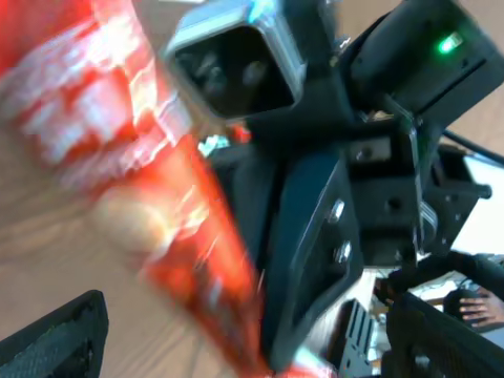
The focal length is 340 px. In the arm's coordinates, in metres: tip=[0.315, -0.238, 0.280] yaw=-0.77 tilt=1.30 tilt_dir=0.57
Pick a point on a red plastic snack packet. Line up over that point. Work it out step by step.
Red plastic snack packet: at (126, 158)
Spot straight below the gripper: (241, 310)
Error right in the picture: about -0.048 m
Error up in the picture: about 0.011 m
Picture right, in the arm's axes = (cos(yaw), sin(yaw)) = (cos(-0.77), sin(-0.77)) = (0.718, -0.696)
Picture up, in the arm's axes = (-sin(yaw), cos(yaw)) = (0.696, 0.718)
Move = error right * picture right + error up * picture up = -0.048 * (0.718, -0.696) + 0.011 * (0.696, 0.718) = (-0.027, 0.041) m
New position = tip + move = (0.315, -0.238) + (-0.027, 0.041) = (0.288, -0.197) m
Distance to move = sqrt((-0.027)^2 + 0.041^2) = 0.049 m
Already lined up (within 0.02 m)? 0.049 >= 0.02, so no
